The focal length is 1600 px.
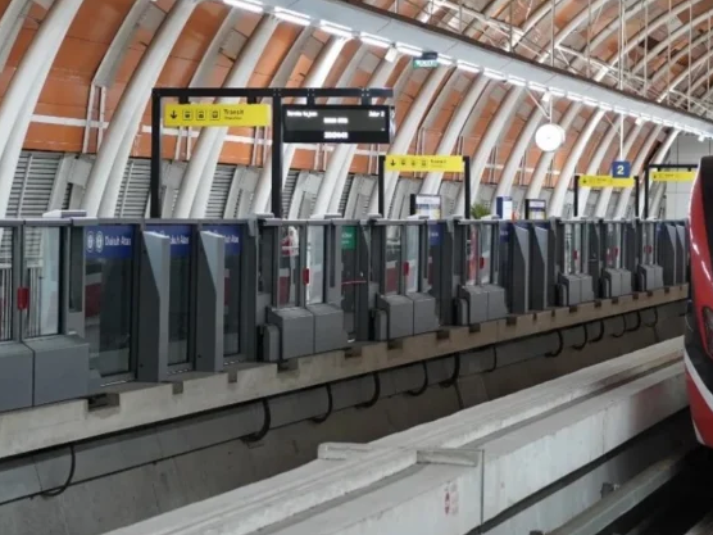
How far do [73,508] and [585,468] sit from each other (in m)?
3.65

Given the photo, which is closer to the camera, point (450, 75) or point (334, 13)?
point (334, 13)

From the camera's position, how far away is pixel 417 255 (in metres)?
18.2

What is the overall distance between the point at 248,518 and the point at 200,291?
645 centimetres

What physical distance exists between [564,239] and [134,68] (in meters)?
9.52

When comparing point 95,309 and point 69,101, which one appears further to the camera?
point 69,101

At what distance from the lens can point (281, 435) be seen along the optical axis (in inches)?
568

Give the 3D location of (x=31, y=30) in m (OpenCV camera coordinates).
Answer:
(-5.19, -3.80, 25.89)

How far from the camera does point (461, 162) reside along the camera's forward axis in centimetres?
3375

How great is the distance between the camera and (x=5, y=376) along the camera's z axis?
10.4m

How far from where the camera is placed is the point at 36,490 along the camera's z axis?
10.7m

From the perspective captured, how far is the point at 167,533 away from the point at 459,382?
12.8 metres

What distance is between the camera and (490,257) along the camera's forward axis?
67.6ft

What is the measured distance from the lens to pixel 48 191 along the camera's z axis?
27.6 metres

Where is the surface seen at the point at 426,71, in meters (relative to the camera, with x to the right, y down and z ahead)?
(1.78, -4.98, 40.62)

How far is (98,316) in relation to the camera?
1190 cm

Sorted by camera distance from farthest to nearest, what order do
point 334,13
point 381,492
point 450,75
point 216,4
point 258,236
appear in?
point 450,75 > point 216,4 > point 334,13 > point 258,236 > point 381,492

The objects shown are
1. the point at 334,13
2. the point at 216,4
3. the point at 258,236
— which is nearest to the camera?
the point at 258,236

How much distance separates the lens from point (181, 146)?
30556 millimetres

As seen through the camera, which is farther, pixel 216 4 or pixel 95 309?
pixel 216 4

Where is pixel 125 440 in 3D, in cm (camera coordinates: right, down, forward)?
(-170, 127, 1186)

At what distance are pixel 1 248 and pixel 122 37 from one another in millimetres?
18056

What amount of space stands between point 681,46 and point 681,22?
2.69 meters
